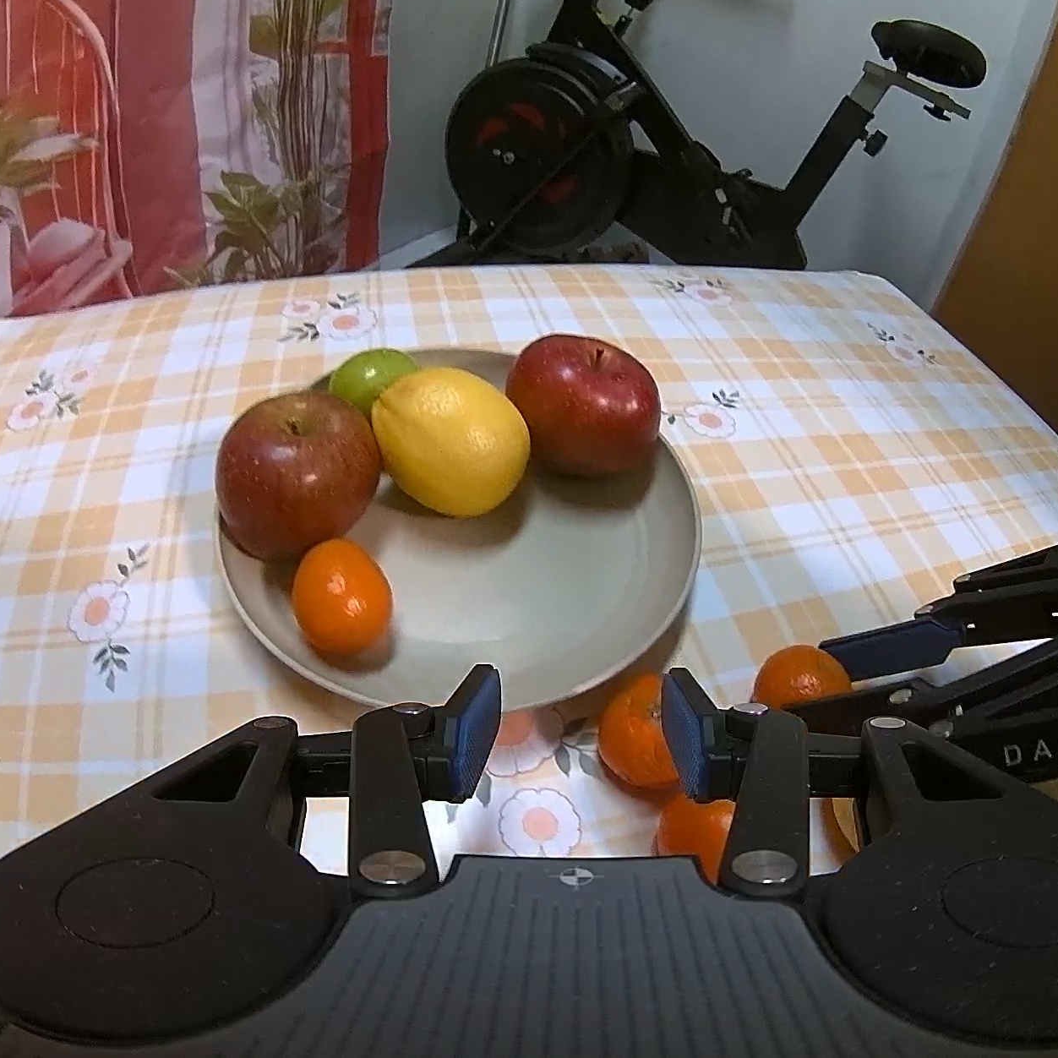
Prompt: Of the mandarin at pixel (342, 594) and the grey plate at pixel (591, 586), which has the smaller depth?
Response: The mandarin.

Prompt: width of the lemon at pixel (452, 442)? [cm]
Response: Approx. 5.4 centimetres.

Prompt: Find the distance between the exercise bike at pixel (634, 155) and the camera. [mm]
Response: Approx. 1118 millimetres.

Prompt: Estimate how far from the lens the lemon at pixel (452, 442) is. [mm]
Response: Approx. 228 millimetres.

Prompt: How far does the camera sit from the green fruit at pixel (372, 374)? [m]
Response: Approx. 0.251 metres.

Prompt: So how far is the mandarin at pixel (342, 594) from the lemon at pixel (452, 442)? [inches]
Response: Approx. 2.7 inches.

